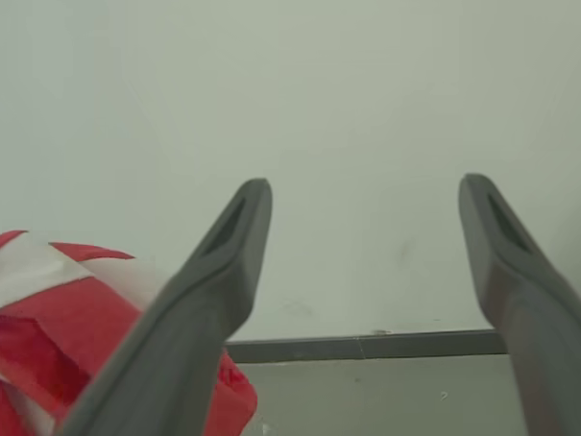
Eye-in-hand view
Is the distance from the camera to point (371, 14) smaller than the distance from the camera to point (12, 189)? (yes/no)
yes
What is the depth value of point (235, 238)? [centimetres]
approximately 9.7 cm
Estimate depth: point (221, 134). [centimetres]
approximately 54.7 cm
does the camera sit more than 100 cm from point (309, 269)
(yes/no)
no
In this picture, how far from the camera is point (172, 165)? [centimetres]
approximately 59.6 cm
